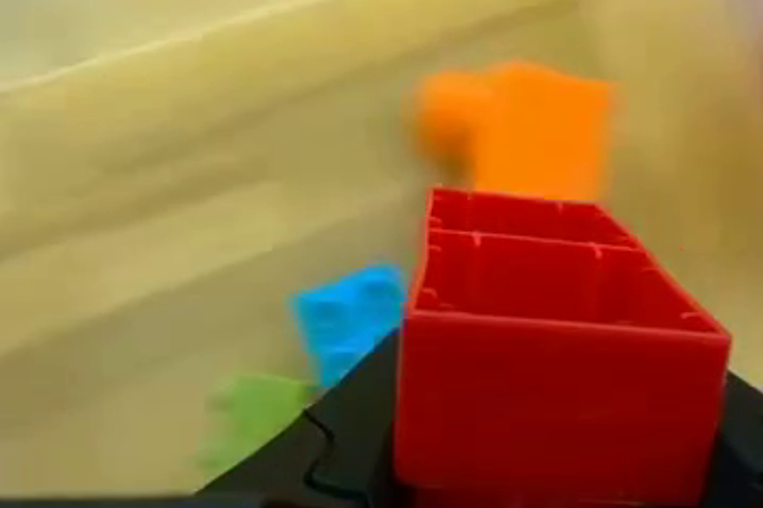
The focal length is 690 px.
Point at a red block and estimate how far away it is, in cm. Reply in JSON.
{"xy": [562, 351], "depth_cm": 6.7}
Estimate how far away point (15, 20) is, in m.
0.242
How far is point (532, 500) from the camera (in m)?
0.072
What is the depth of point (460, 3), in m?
0.254
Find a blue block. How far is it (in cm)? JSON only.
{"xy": [349, 311], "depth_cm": 20.8}
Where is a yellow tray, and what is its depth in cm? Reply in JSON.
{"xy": [90, 83], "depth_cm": 23.9}
